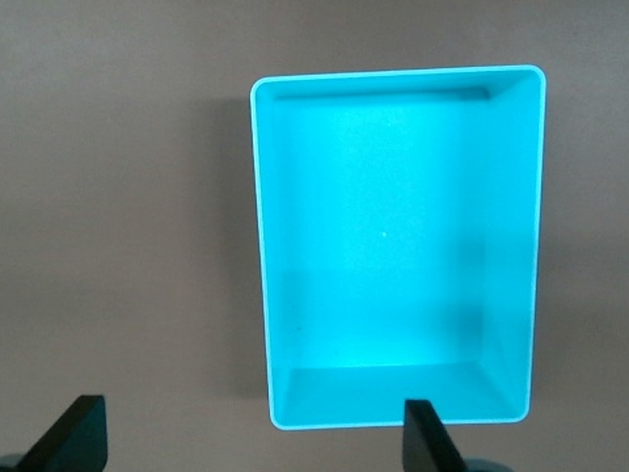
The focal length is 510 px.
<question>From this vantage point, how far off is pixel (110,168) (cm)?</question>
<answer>Roughly 52.5 centimetres.</answer>
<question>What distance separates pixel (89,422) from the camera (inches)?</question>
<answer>The depth is 5.4 inches.</answer>
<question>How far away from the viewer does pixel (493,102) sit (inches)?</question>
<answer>Maybe 20.1 inches.</answer>
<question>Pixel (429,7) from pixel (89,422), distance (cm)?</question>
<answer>It comes to 49.0 centimetres.</answer>
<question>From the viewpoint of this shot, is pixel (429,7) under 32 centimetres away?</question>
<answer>no</answer>
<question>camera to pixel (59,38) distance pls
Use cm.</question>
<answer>The depth is 49.6 centimetres.</answer>
